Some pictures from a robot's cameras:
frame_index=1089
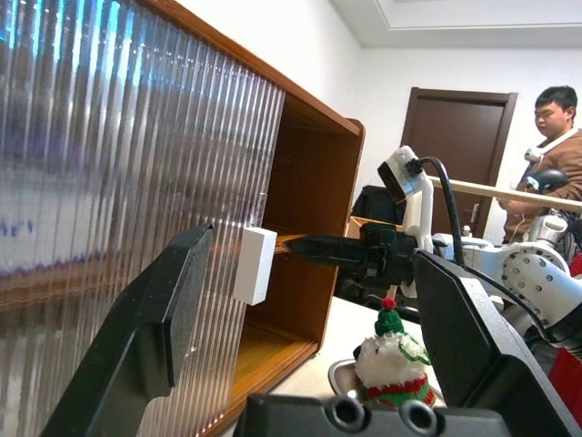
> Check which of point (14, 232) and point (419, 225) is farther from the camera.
point (419, 225)
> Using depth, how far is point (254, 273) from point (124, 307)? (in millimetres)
around 206 mm
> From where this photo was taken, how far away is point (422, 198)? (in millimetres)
around 317 mm
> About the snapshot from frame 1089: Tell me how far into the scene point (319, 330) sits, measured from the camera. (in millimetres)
around 500 mm
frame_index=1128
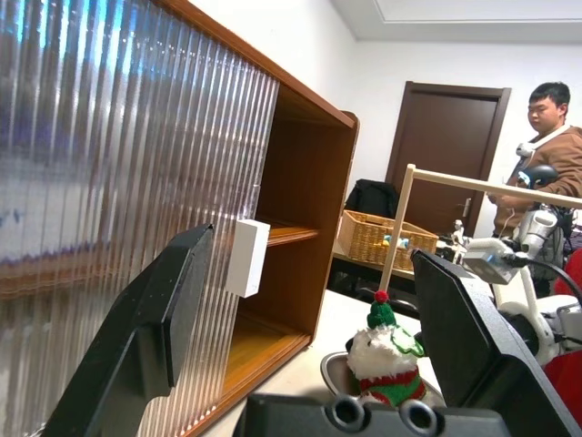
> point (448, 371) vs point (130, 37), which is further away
point (130, 37)
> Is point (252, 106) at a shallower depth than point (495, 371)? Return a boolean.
false
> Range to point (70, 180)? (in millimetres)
around 164 mm
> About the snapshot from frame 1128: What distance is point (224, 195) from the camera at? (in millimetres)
around 262 mm
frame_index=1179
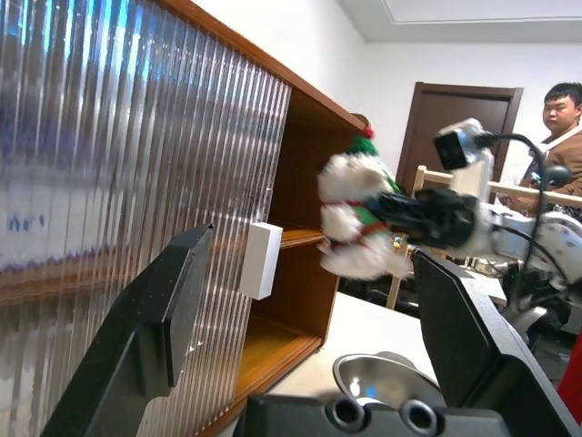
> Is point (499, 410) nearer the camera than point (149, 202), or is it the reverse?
point (499, 410)
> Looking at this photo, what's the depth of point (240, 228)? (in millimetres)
around 273 mm
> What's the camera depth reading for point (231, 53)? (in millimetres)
around 226 mm
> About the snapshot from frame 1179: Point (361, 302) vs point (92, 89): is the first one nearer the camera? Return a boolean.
false
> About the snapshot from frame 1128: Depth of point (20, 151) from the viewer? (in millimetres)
around 143 mm
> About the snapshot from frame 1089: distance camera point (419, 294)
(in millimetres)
around 108 mm
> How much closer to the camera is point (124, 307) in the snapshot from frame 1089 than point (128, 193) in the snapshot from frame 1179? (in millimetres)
114 mm
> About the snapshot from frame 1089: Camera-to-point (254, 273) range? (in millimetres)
around 277 mm
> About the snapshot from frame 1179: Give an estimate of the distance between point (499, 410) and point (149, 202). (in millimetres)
around 181 mm
